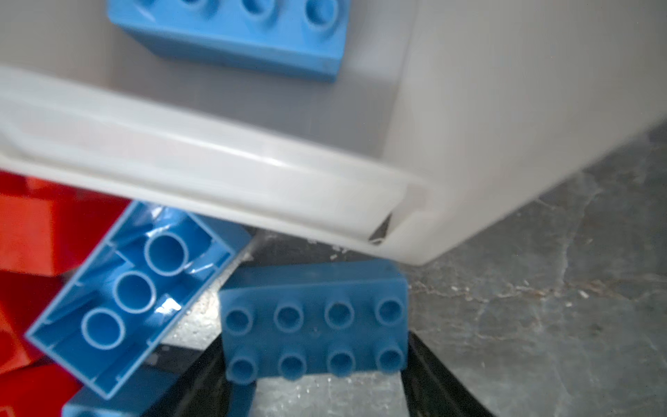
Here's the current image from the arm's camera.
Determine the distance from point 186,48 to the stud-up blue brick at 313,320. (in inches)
3.4

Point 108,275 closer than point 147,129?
No.

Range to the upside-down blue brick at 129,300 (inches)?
2.9

